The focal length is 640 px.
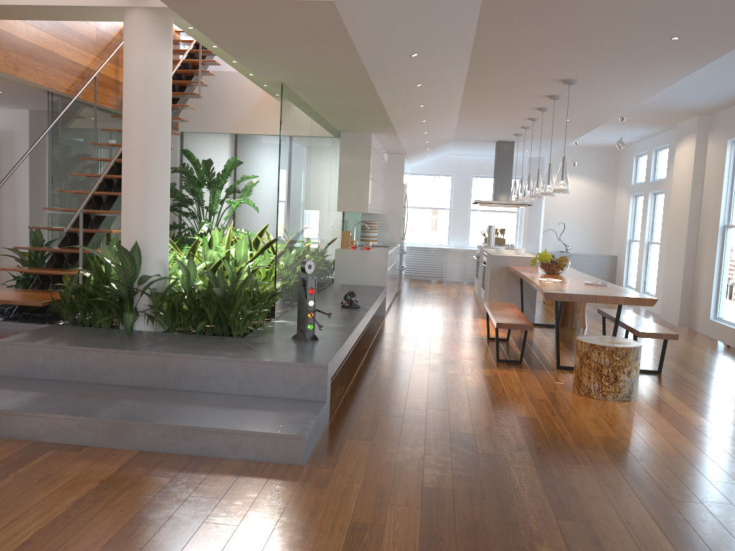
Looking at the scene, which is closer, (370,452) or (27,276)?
(370,452)

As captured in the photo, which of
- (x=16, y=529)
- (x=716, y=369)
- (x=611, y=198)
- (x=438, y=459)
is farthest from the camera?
(x=611, y=198)

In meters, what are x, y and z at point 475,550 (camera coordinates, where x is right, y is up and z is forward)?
(0.41, -1.05, 2.43)

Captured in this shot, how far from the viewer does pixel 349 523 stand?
8.52ft

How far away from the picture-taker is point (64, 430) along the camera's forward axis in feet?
10.8

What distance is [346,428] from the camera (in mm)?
3741

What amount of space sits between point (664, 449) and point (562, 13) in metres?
2.64

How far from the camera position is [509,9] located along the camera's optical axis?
151 inches

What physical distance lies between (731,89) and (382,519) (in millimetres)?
6037

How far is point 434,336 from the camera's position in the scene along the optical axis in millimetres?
6818

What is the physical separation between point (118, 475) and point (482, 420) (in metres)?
2.17

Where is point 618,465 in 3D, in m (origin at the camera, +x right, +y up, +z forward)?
(1.32, -1.01, 3.36)

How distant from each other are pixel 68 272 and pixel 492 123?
5495 millimetres

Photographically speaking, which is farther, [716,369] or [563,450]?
[716,369]

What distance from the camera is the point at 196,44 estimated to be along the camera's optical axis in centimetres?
807

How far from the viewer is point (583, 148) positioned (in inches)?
471

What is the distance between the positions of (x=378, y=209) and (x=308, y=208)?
3139mm

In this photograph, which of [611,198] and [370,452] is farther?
[611,198]

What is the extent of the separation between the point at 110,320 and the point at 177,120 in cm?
307

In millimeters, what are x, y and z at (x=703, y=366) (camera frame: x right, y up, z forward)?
(3136, -848, 5948)

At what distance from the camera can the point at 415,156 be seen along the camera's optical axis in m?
11.1

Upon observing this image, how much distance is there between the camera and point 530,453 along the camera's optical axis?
3.48 meters

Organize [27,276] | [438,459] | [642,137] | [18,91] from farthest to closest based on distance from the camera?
[642,137]
[18,91]
[27,276]
[438,459]
